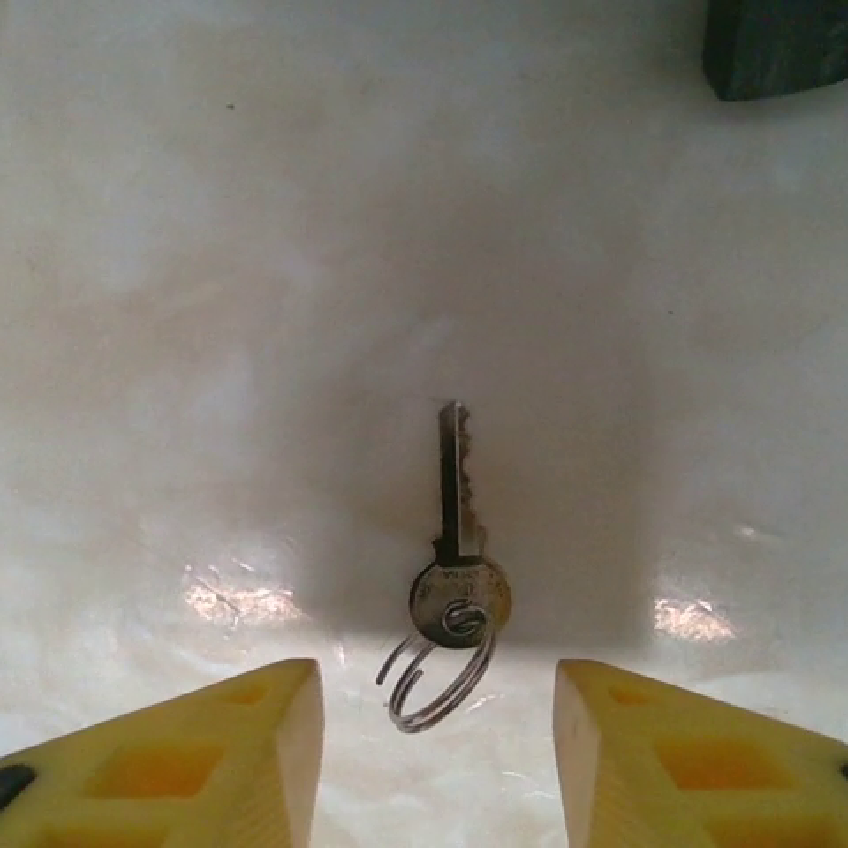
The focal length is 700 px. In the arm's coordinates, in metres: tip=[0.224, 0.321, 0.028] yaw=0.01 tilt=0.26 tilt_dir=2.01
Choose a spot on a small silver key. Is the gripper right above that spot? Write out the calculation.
Small silver key: at (454, 530)
Going straight down, the gripper lands at: (451, 625)
Error right in the image ≈ 0.000 m
Error up in the image ≈ 0.016 m
Image right, in the arm's axes = (cos(yaw), sin(yaw)) = (cos(0.01), sin(0.01)) = (1.000, 0.010)
Image up, in the arm's axes = (-sin(yaw), cos(yaw)) = (-0.010, 1.000)
Move = error right * image right + error up * image up = 0.000 * (1.000, 0.010) + 0.016 * (-0.010, 1.000) = (0.000, 0.016) m
New position = tip + move = (0.224, 0.321) + (0.000, 0.016) = (0.224, 0.337) m
Length of the move = sqrt(0.000^2 + 0.016^2) = 0.016 m
Lined up (within 0.02 m)? 0.016 < 0.02, so yes
